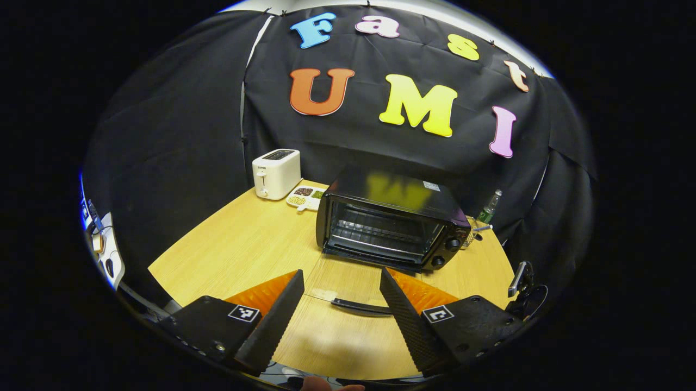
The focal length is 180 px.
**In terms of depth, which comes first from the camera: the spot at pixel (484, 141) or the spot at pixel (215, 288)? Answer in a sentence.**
From the camera's viewpoint, the closer of the spot at pixel (484, 141) and the spot at pixel (215, 288) is the spot at pixel (215, 288).

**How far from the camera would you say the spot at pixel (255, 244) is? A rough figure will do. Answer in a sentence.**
The range from the camera to the spot at pixel (255, 244) is 40 cm.

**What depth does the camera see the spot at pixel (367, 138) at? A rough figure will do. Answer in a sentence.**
The spot at pixel (367, 138) has a depth from the camera of 71 cm.

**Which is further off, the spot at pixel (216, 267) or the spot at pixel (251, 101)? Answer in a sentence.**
In terms of distance to the camera, between the spot at pixel (216, 267) and the spot at pixel (251, 101) the larger belongs to the spot at pixel (251, 101).

